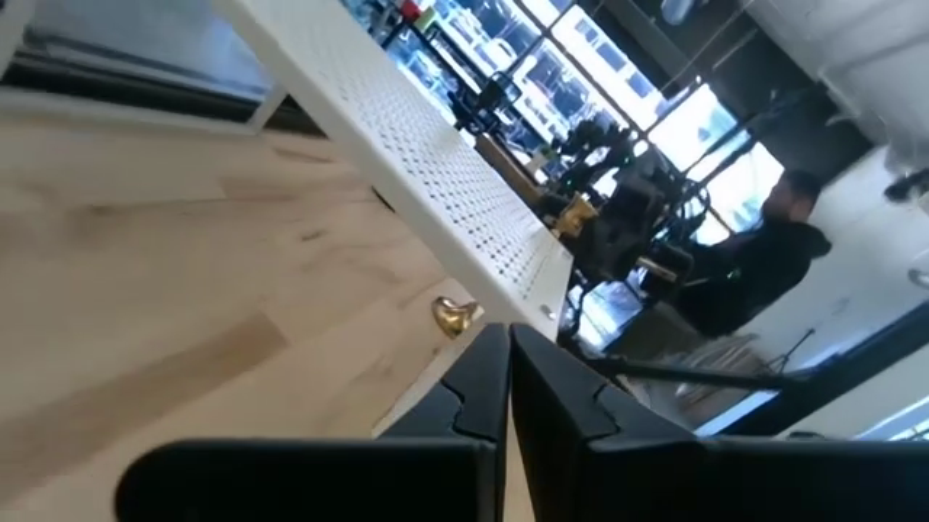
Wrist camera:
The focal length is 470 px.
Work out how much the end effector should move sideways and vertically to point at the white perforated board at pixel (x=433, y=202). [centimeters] Left by 2.6 centimeters, up by 1.0 centimeters
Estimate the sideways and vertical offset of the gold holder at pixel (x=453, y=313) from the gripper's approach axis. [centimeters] Left by 2.8 centimeters, down by 17.9 centimeters
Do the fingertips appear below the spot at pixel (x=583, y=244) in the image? Yes
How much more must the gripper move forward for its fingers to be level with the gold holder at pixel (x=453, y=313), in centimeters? 39.1 centimeters
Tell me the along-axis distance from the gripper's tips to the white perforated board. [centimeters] 11.4 centimeters
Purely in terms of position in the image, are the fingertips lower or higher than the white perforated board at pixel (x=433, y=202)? Lower
